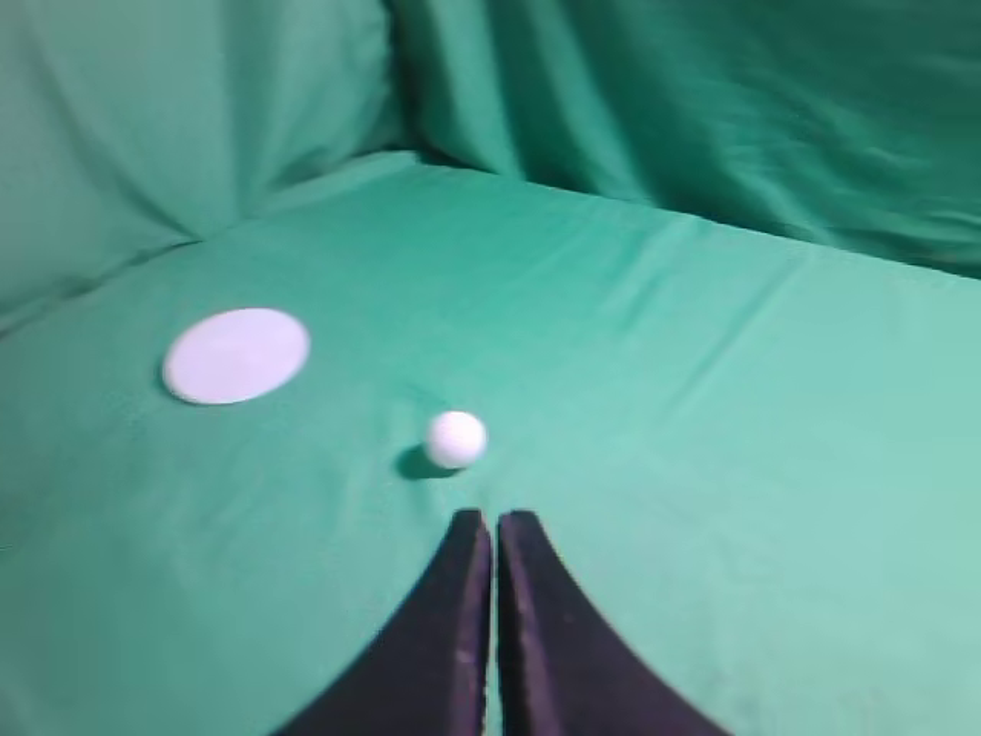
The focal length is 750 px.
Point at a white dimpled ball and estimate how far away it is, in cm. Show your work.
Position in the image: (457, 436)
Endpoints: (426, 440), (486, 440)
Apparent size = 486 - 426 = 60 px
True size ~ 4.3 cm
Distance from the camera = focal length * true size / apparent size = 750 * 4.3 / 60 = 53.8 cm
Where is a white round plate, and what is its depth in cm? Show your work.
Position in the image: (239, 353)
Endpoints: (162, 371), (308, 341)
Apparent size = sqrt((308 - 162)**2 + (371 - 341)**2) = 149 px
True size ~ 12.8 cm
Distance from the camera = focal length * true size / apparent size = 750 * 12.8 / 149 = 64.4 cm
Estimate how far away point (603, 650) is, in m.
0.08
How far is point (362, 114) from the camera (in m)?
0.98
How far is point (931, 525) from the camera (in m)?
0.45
